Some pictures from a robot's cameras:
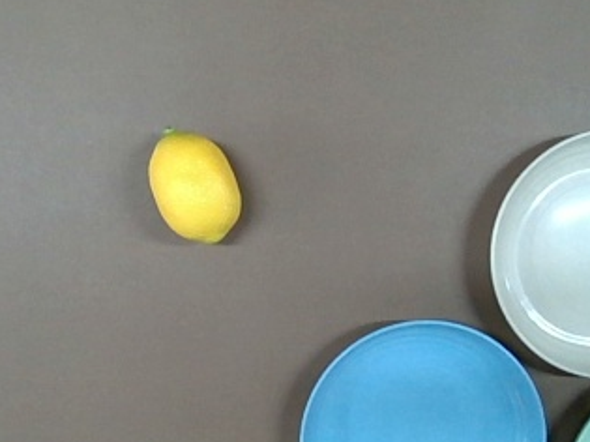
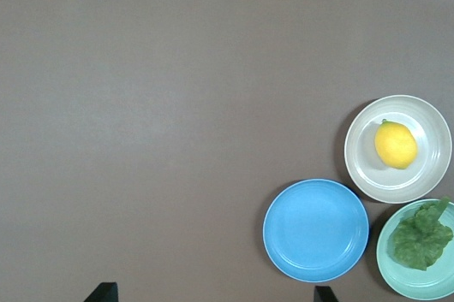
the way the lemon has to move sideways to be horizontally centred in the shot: left.
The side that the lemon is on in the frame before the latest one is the left.
